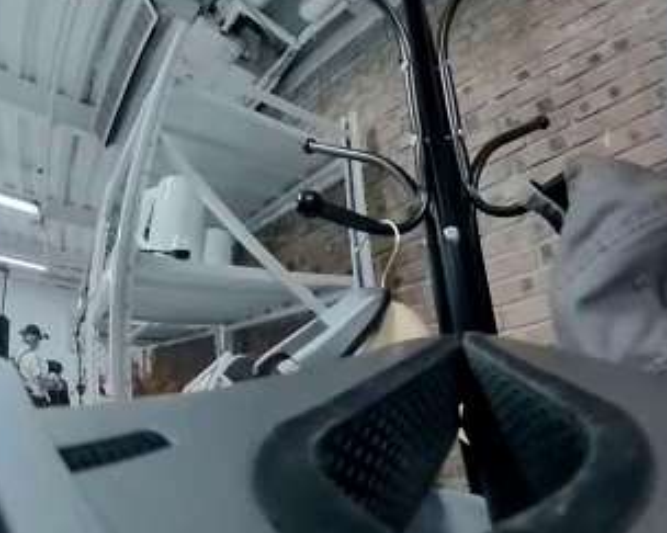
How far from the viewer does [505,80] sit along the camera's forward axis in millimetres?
728

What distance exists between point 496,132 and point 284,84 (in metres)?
1.33

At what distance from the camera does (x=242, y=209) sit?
1543mm

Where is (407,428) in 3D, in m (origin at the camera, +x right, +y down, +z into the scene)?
(0.017, 0.044, 0.089)

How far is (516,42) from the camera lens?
69.9 cm

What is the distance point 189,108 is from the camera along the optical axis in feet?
2.86

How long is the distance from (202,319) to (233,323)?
7.03 inches

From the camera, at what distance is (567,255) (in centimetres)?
17.1

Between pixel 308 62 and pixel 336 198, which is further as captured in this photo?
pixel 308 62

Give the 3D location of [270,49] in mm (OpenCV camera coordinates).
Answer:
(-415, -1132, 1635)

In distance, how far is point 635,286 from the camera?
0.14m

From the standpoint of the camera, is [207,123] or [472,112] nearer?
[472,112]

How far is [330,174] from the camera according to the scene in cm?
120.9

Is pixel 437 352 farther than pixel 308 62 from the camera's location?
No

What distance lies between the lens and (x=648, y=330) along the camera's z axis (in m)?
0.13

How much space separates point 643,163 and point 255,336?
5.305 ft

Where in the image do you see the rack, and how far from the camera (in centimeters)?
(439, 194), 28.7 centimeters

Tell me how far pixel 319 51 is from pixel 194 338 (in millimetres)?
1674
